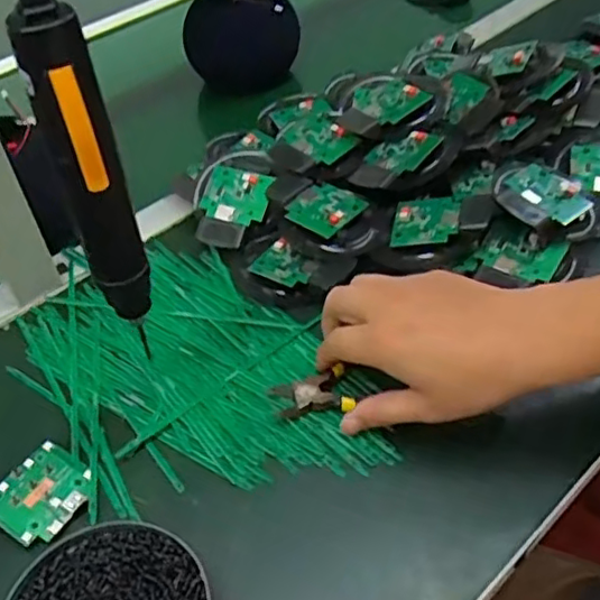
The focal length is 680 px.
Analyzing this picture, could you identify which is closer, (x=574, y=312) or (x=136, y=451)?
(x=574, y=312)

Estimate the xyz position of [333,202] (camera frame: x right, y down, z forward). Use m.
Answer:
(0.028, -0.083, 0.575)

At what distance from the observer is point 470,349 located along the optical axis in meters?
0.393

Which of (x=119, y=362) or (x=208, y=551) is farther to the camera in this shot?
(x=119, y=362)

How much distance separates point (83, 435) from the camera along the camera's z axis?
0.464 meters

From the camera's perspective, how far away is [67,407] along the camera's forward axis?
0.484 metres

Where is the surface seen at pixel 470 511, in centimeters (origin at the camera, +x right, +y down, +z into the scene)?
(10.1, 12.6, 40.9)

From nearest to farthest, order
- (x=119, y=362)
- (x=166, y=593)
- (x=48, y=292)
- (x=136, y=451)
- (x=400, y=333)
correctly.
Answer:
(x=166, y=593) → (x=400, y=333) → (x=136, y=451) → (x=119, y=362) → (x=48, y=292)

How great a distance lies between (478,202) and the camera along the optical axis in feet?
1.770

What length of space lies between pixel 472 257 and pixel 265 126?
10.52 inches

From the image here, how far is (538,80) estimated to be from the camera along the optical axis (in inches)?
25.32

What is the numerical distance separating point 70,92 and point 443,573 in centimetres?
31.8

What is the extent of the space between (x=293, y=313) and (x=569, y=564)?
30.8 centimetres

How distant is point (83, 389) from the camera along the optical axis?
0.494 m

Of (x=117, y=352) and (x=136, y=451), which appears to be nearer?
(x=136, y=451)

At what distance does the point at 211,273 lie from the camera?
0.571 metres

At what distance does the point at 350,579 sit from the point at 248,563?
6.0 cm

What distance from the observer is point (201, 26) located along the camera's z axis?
767 millimetres

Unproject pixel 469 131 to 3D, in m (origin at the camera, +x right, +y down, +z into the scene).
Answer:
(0.153, -0.152, 0.618)

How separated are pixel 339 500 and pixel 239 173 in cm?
31.1

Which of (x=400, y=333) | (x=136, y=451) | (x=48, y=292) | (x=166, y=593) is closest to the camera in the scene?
(x=166, y=593)

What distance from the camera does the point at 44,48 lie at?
293 mm

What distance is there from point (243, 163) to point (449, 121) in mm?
189
